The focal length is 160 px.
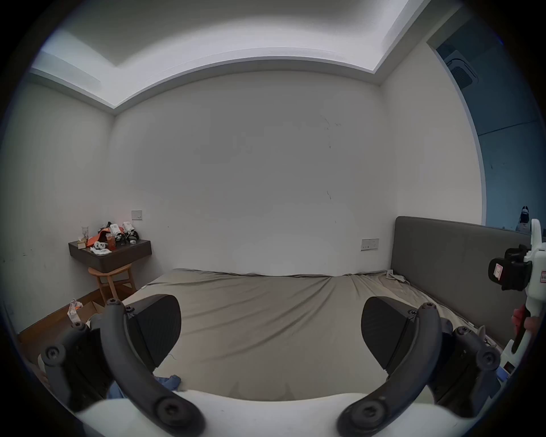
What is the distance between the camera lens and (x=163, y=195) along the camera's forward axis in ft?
3.987

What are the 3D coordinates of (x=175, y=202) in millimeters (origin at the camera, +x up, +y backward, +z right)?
(141, -1218, -834)

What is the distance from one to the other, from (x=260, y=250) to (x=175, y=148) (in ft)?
3.802

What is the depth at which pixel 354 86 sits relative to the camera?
41.59 inches

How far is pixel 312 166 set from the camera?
1160 millimetres

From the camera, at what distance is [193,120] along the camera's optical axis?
3.750 ft

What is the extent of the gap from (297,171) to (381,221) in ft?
2.706

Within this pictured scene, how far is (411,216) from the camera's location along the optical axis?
0.986 m

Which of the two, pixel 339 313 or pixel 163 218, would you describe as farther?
pixel 163 218

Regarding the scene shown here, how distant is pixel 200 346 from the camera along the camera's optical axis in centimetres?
47.6

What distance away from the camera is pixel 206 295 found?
88.7 cm

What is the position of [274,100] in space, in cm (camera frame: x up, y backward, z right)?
(98.3, -111.2, 0.9)

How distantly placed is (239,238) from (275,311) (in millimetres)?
635

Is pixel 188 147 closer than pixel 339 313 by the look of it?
No

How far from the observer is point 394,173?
1.131 m

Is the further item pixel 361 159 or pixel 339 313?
pixel 361 159

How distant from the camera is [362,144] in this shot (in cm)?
112.2

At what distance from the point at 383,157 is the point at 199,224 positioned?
1.657 m

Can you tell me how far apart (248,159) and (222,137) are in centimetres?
30.2

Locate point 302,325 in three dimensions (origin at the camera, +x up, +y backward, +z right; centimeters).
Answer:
(-50.6, -65.2, 14.0)

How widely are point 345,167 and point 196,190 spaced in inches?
47.51
